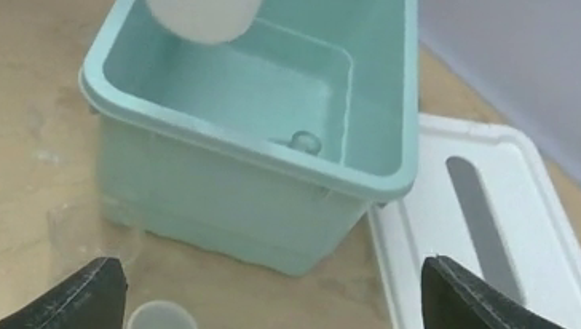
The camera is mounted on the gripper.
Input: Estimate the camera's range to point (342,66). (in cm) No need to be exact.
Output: 67
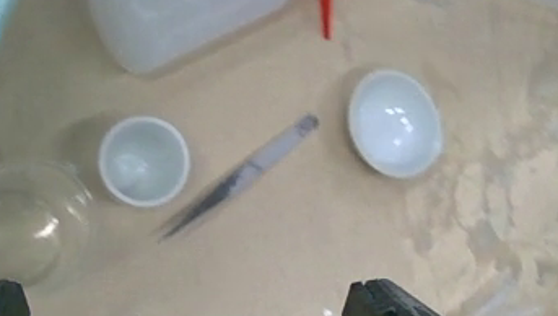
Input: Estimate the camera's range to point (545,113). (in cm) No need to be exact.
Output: 50
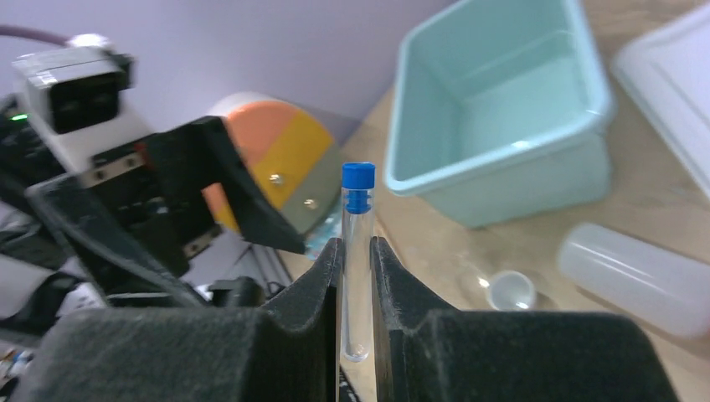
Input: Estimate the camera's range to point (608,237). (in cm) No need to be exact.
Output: 31
